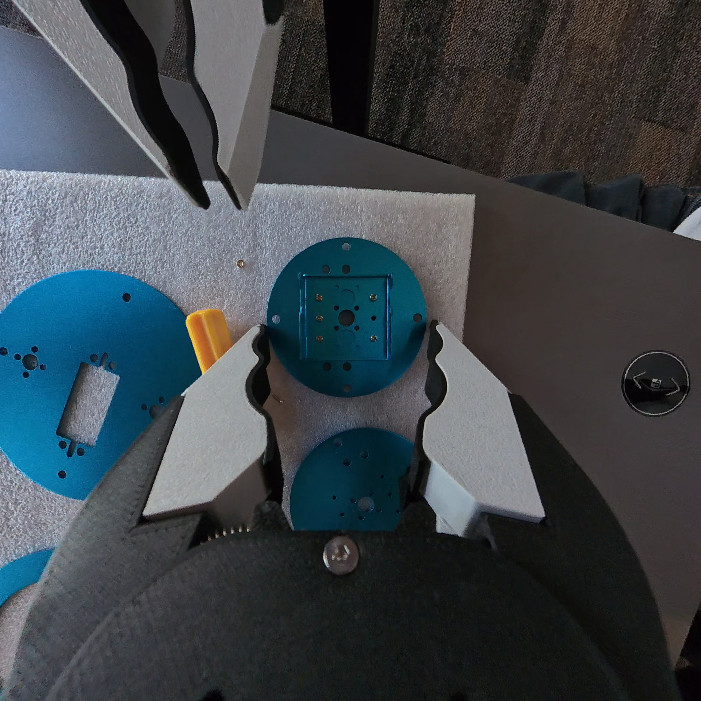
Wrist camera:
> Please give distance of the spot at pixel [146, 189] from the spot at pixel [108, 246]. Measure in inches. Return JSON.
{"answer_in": 1.4}
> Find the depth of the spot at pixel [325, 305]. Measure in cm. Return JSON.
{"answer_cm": 14.7}
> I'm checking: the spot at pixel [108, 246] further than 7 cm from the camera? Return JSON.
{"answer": true}
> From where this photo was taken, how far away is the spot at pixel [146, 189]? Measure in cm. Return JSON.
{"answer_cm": 15.0}
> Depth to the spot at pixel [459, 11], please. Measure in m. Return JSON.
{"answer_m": 0.811}
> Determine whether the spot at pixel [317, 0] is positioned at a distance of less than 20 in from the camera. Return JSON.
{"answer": false}
